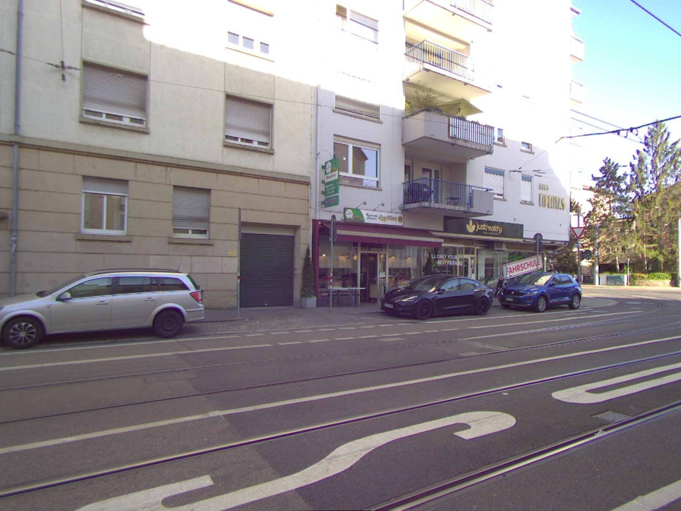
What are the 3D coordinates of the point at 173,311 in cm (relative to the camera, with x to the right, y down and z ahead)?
(-394, 125, 990)

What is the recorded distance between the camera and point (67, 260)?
12.0 metres

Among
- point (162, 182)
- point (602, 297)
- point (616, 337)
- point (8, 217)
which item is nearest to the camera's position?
point (616, 337)

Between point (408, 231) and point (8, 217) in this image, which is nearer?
point (8, 217)

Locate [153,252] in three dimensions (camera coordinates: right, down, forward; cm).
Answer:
(-585, -10, 1321)

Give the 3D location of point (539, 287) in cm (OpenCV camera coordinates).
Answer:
(816, 125, 1708)

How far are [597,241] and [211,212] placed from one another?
5719 cm

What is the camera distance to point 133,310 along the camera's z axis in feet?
30.7

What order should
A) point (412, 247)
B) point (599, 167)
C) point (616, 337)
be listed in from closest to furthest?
point (616, 337) < point (412, 247) < point (599, 167)

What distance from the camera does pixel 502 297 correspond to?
17.5m

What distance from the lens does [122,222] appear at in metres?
13.0

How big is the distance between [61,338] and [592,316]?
14.5 metres

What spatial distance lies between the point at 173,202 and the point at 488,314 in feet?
37.1

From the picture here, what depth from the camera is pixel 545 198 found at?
78.9 ft

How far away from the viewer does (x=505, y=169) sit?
73.1ft

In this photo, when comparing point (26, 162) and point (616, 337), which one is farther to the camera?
point (26, 162)

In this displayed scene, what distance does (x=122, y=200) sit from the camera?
13.0 metres

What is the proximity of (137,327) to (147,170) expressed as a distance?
17.1 ft

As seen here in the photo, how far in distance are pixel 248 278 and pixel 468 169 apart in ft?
40.0

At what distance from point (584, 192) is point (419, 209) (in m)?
60.8

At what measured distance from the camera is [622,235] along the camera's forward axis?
52.4m

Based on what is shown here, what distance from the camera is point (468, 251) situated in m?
22.1

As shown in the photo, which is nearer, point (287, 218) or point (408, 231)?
point (287, 218)
